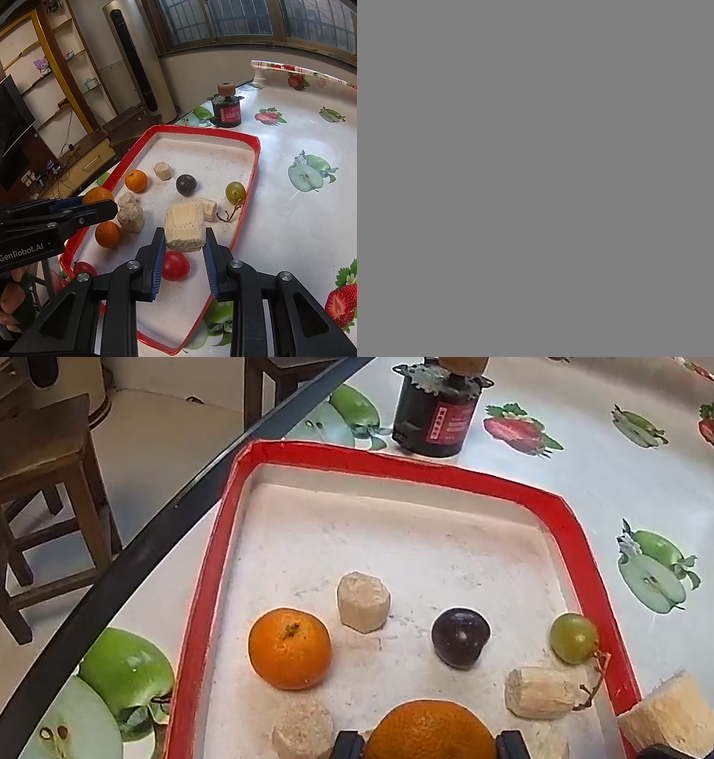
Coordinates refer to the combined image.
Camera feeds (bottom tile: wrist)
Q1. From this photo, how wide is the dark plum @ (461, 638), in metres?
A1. 0.026 m

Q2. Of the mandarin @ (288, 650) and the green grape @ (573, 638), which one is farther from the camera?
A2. the green grape

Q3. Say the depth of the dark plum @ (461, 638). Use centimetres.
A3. 21.6 cm

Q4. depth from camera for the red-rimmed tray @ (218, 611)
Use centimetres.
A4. 20.7 cm

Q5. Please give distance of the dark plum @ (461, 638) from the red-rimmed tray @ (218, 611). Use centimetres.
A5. 11.5 cm

